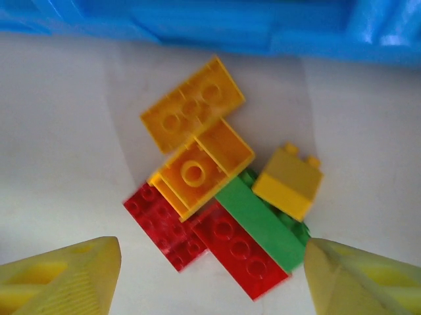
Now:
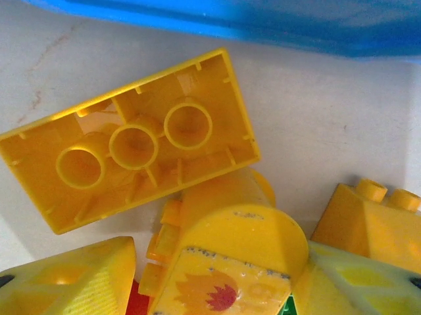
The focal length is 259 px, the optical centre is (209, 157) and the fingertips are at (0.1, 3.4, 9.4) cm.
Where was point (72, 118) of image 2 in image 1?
[168, 102]
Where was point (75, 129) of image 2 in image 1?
[169, 107]
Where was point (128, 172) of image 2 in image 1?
[188, 121]
